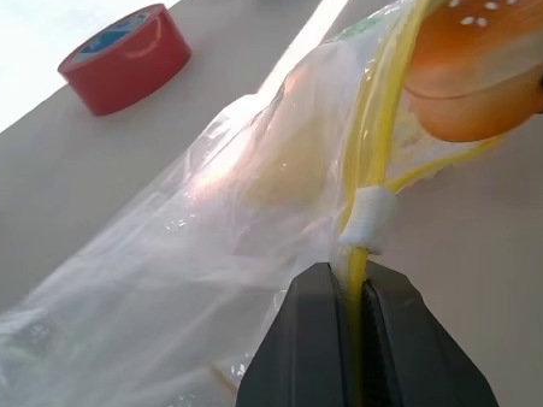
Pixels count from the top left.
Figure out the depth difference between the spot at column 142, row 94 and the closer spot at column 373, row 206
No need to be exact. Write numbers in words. forty-two centimetres
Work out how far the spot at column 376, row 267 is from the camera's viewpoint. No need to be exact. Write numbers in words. nine centimetres
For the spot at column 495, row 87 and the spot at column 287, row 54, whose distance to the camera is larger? the spot at column 287, row 54
